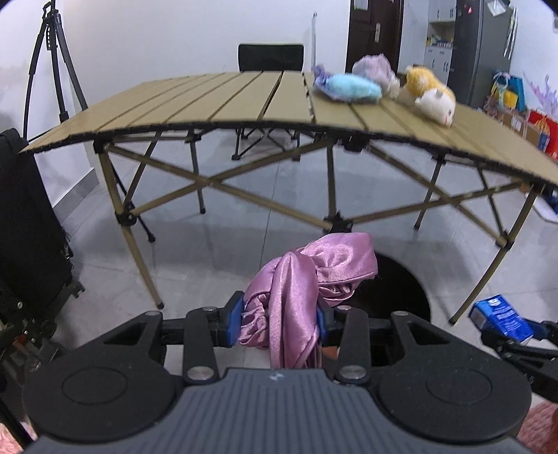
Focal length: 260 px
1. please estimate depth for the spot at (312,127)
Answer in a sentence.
The camera is 263 mm from the spot at (312,127).
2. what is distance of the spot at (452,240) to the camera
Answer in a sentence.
Its depth is about 865 mm.
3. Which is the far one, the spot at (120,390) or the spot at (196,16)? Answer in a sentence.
My answer is the spot at (196,16).
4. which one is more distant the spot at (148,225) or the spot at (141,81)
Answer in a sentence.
That would be the spot at (141,81).
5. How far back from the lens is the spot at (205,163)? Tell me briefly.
Depth: 1276 mm.
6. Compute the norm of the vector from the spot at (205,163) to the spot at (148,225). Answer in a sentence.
My estimate is 515 mm.
